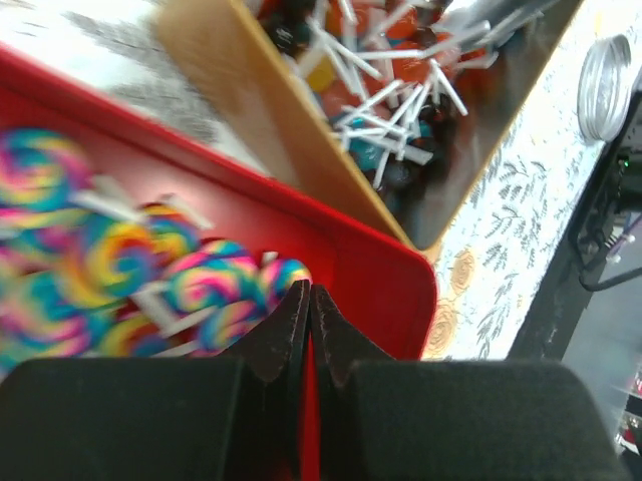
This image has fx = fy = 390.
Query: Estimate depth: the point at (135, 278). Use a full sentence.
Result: The scene depth at the point at (135, 278) is 11.5 cm.
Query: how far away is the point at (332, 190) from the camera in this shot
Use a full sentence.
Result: The point at (332, 190) appears at a camera distance of 13.3 cm.
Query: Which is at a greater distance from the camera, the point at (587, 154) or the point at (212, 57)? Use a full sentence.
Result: Depth comparison of the point at (587, 154) and the point at (212, 57): the farther is the point at (587, 154).
